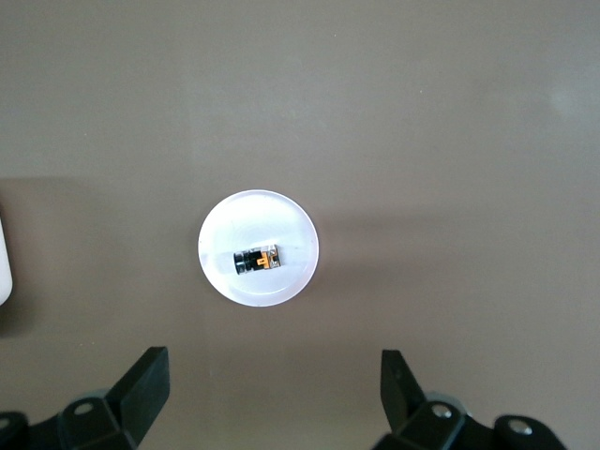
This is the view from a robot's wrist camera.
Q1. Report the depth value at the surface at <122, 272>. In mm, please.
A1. Close to 581 mm.

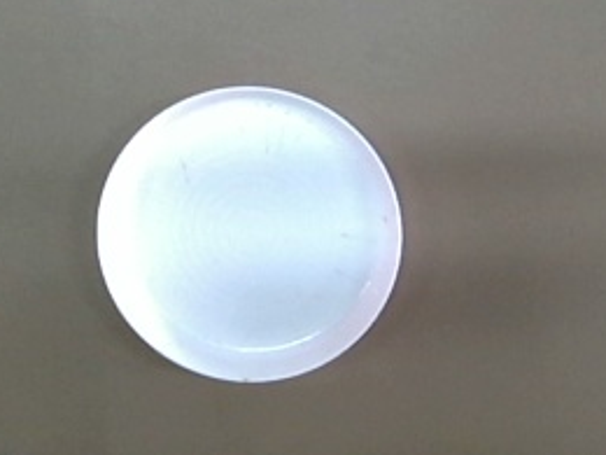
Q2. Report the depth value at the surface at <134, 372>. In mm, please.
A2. Close to 594 mm.

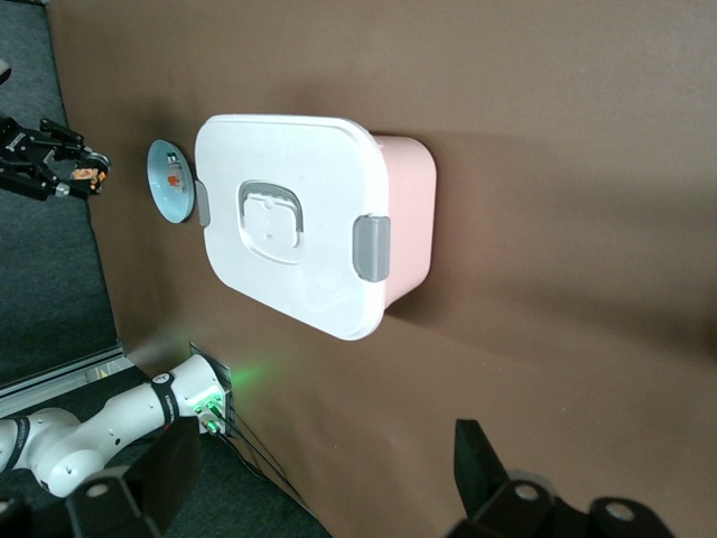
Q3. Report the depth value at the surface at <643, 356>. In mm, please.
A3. Close to 425 mm.

